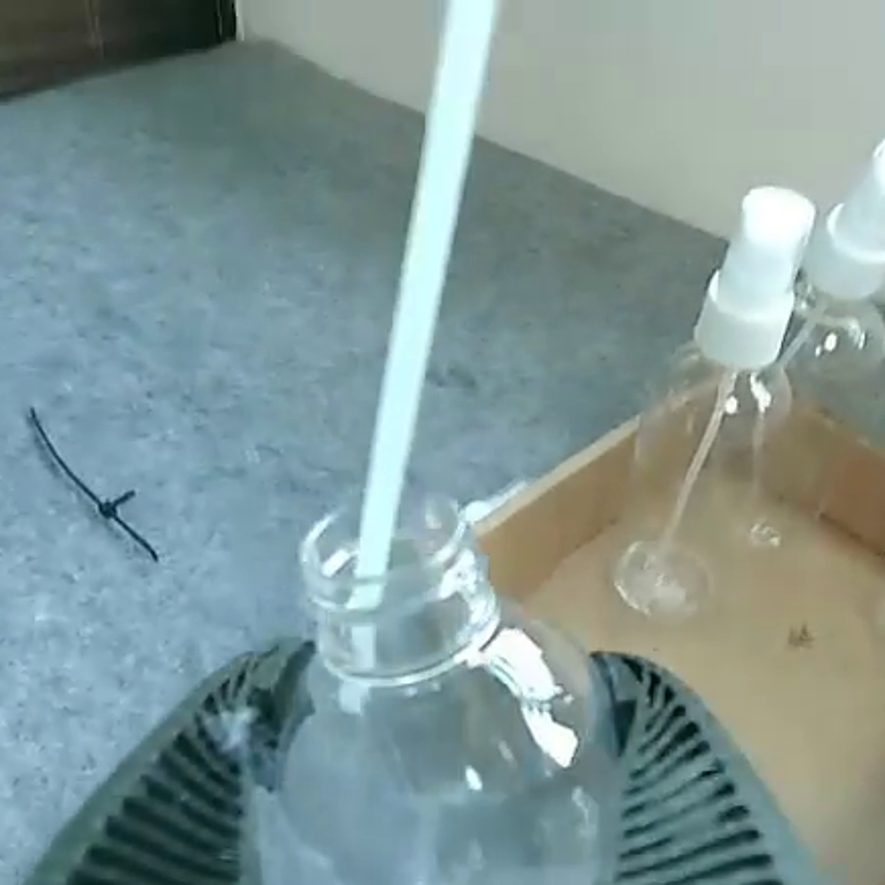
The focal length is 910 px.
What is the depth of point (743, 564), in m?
0.330
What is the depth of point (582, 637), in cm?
30.3
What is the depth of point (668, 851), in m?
0.088
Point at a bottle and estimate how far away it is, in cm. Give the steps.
Position in the image: (698, 446)
Edge pixels: (663, 392), (785, 414)
Size in pixels = √((785 - 663)² + (414 - 392)²) = 124 px
True size ≈ 3.6 cm
Depth = focal length × true size / size in pixels = 910 × 3.6 / 124 = 26.4 cm
